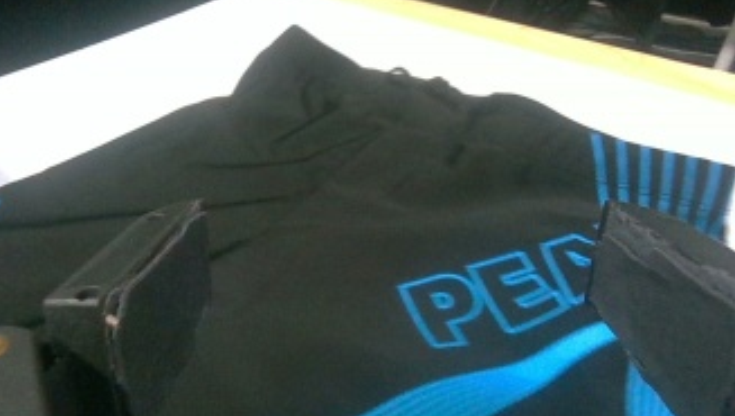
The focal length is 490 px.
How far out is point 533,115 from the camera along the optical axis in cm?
31.3

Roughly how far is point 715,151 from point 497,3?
139.7 centimetres

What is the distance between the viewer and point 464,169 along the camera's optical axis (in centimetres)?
29.4

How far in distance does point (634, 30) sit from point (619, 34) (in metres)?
0.09

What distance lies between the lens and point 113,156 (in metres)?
0.34

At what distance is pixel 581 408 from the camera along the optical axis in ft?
0.60

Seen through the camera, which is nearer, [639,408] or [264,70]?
[639,408]

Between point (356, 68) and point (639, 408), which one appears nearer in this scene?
point (639, 408)

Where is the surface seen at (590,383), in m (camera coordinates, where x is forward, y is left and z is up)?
(0.190, -0.085, -0.067)

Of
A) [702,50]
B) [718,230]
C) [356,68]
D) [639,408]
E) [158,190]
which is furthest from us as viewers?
[702,50]

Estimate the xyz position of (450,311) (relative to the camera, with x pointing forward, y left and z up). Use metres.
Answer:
(0.221, -0.037, -0.046)

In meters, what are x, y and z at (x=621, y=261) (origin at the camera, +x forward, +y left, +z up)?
(0.087, -0.044, -0.009)

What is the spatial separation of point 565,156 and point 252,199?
18.6 centimetres

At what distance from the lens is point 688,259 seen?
2.87 inches

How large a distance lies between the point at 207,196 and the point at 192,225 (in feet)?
0.72

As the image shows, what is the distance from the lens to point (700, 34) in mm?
1700

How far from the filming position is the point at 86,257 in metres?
0.27

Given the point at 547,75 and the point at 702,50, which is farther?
the point at 702,50

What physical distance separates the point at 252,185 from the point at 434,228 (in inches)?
4.55

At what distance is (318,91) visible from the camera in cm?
35.9

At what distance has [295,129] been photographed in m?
0.34

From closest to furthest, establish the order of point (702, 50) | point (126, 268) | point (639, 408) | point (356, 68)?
point (126, 268)
point (639, 408)
point (356, 68)
point (702, 50)

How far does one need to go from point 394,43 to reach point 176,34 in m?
0.24
